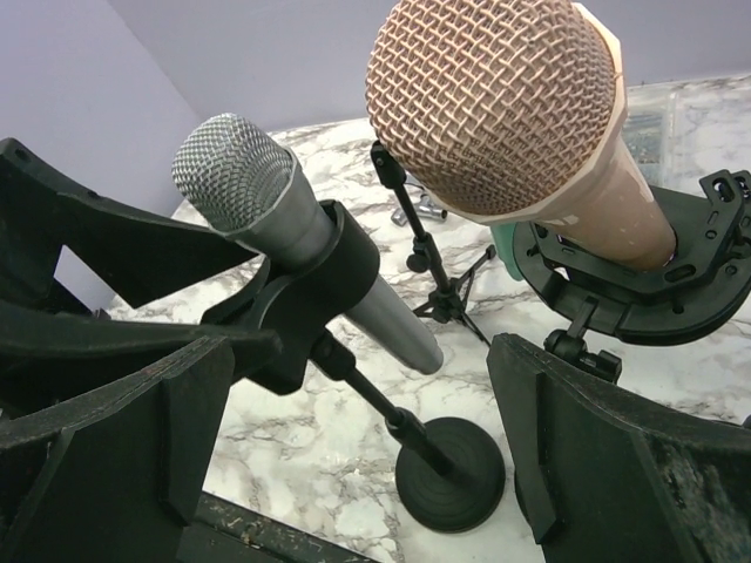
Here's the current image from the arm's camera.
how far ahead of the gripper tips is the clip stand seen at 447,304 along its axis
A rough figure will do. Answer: 23cm
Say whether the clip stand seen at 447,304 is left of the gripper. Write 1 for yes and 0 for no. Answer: 0
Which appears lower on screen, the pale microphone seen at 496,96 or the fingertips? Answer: the fingertips
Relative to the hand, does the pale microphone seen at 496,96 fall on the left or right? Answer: right
